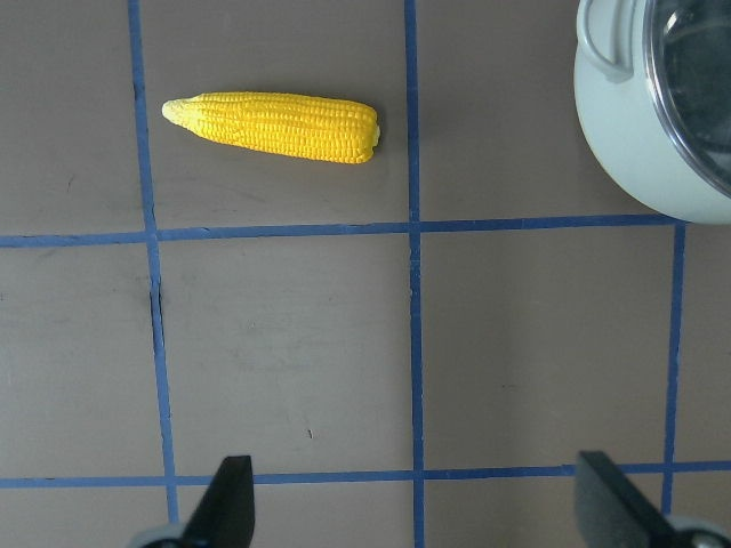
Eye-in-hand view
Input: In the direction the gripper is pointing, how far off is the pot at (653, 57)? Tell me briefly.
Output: The approach depth from the fingertips to the pot at (653, 57) is about 18.5 cm.
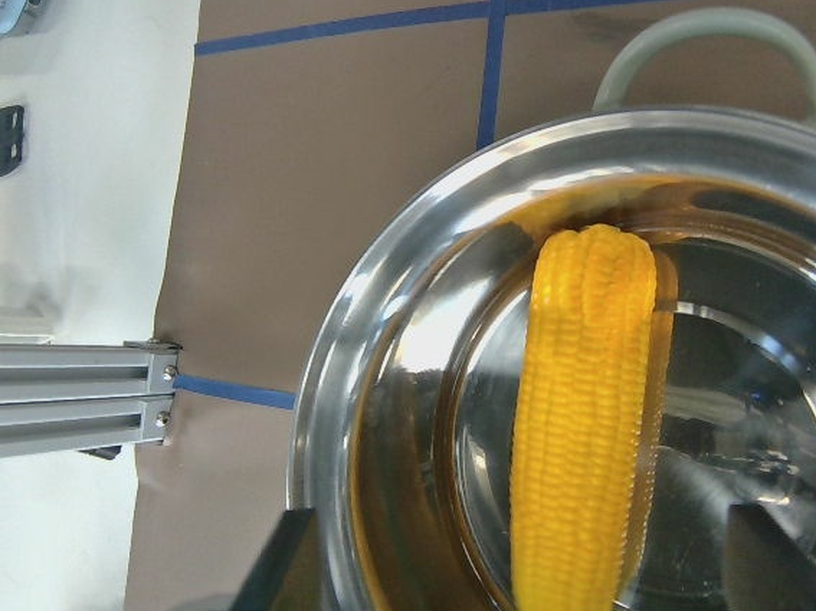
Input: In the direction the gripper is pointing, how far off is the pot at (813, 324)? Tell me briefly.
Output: The approach depth from the fingertips to the pot at (813, 324) is about 8.8 cm.
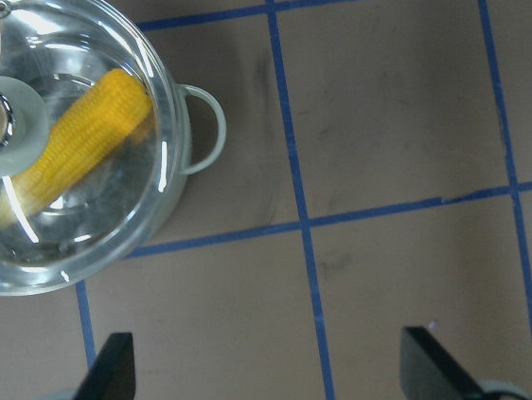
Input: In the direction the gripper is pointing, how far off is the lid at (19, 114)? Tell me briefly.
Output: The approach depth from the fingertips to the lid at (19, 114) is about 13.1 cm.
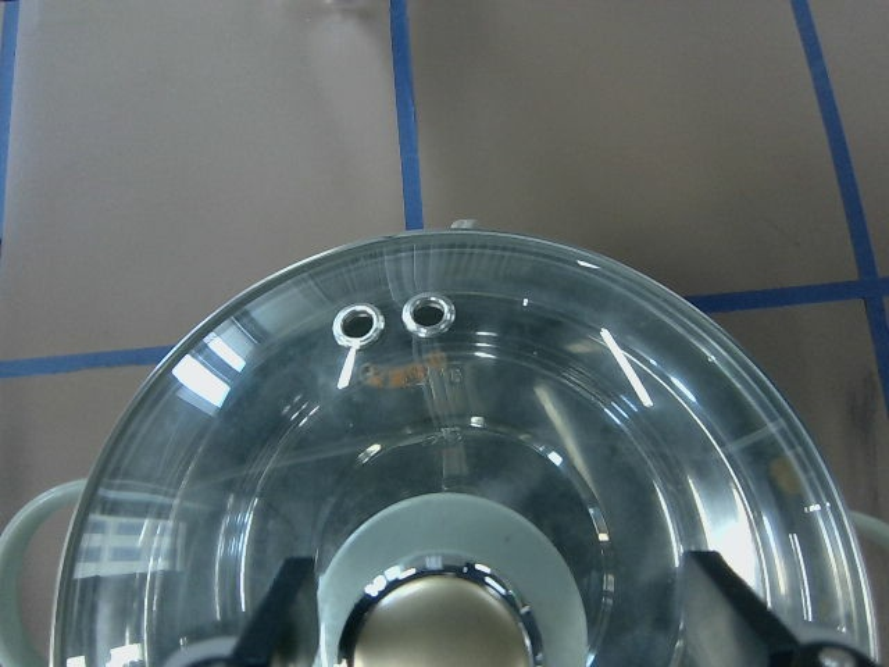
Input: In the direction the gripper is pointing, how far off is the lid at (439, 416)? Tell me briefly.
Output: The approach depth from the fingertips to the lid at (439, 416) is about 9.9 cm.
